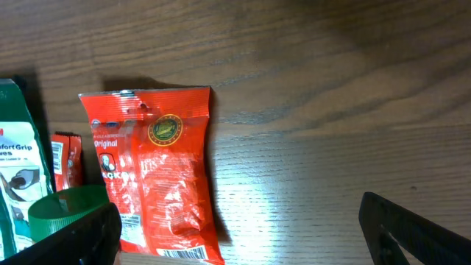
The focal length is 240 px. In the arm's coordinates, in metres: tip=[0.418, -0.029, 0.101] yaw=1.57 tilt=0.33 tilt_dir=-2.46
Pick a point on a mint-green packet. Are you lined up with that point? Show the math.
Mint-green packet: pixel (25, 176)
Going straight down, the gripper lands at: (262, 151)
Error right in the picture ≈ -0.246 m
Error up in the picture ≈ -0.041 m
Picture right, in the arm's axes = (cos(yaw), sin(yaw)) = (cos(1.57), sin(1.57)) = (0.001, 1.000)
Picture up, in the arm's axes = (-sin(yaw), cos(yaw)) = (-1.000, 0.001)
Move = error right × picture right + error up × picture up = -0.246 × (0.001, 1.000) + (-0.041) × (-1.000, 0.001) = (0.041, -0.246) m
New position = tip + move = (0.418, -0.029) + (0.041, -0.246) = (0.459, -0.275) m
Distance to move = √(0.041² + (-0.246)²) = 0.249 m
Lined up (within 0.02 m)? 0.249 ≥ 0.02, so no
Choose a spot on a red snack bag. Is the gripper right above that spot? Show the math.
Red snack bag: pixel (66, 143)
Going straight down, the gripper lands at: (262, 151)
Error right in the picture ≈ -0.198 m
Error up in the picture ≈ -0.004 m
Picture right, in the arm's axes = (cos(yaw), sin(yaw)) = (cos(1.57), sin(1.57)) = (0.001, 1.000)
Picture up, in the arm's axes = (-sin(yaw), cos(yaw)) = (-1.000, 0.001)
Move = error right × picture right + error up × picture up = -0.198 × (0.001, 1.000) + (-0.004) × (-1.000, 0.001) = (0.004, -0.198) m
New position = tip + move = (0.418, -0.029) + (0.004, -0.198) = (0.422, -0.227) m
Distance to move = √(0.004² + (-0.198)²) = 0.198 m
Lined up (within 0.02 m)? 0.198 ≥ 0.02, so no
